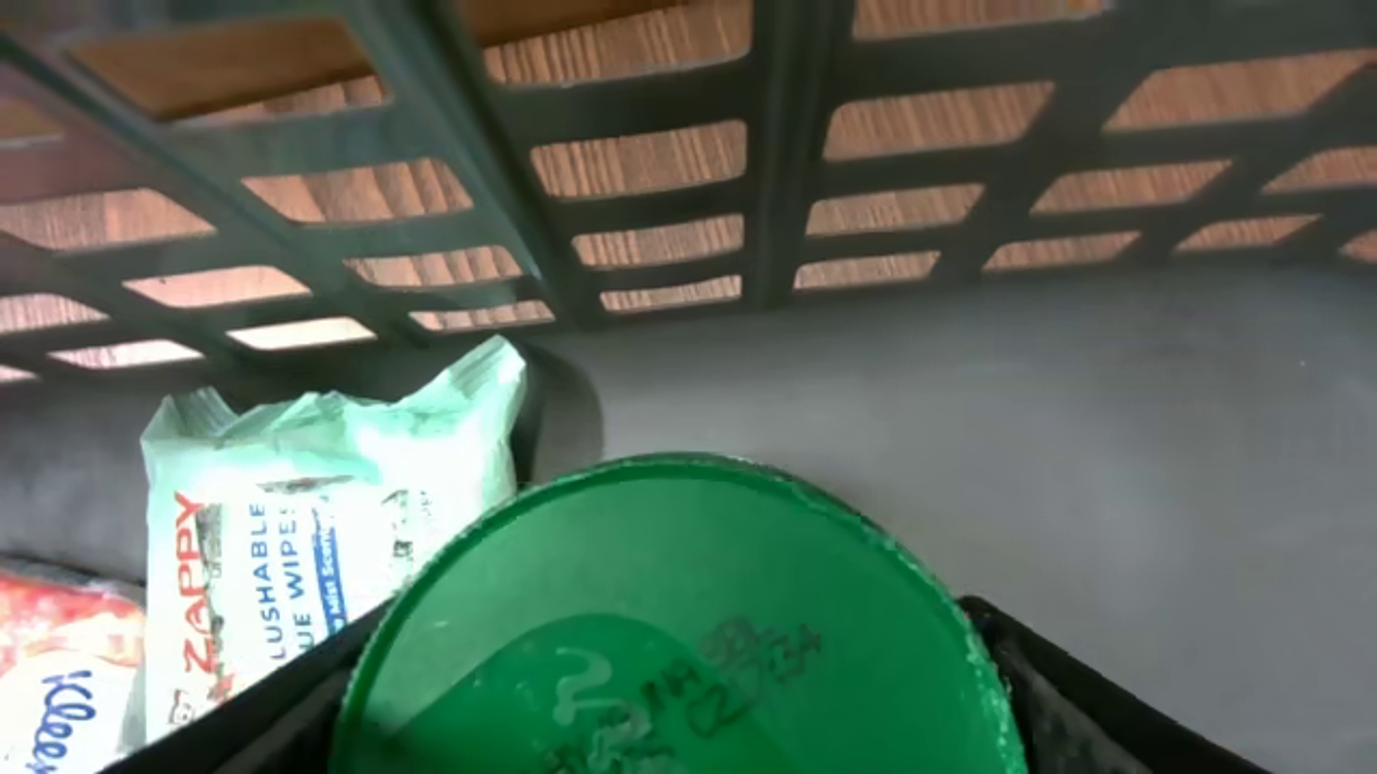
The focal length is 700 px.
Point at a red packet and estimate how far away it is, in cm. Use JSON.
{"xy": [52, 689], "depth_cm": 12.9}
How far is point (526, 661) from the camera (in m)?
0.07
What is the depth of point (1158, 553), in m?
0.15
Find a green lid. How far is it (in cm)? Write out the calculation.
Pixel: (670, 581)
Edges: (390, 613), (962, 613)
Apparent size = 962 - 390 = 572 px
Actual size ≈ 5.5 cm
Depth = focal length · actual size / apparent size = 700 · 5.5 / 572 = 6.7 cm
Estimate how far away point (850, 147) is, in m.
0.09
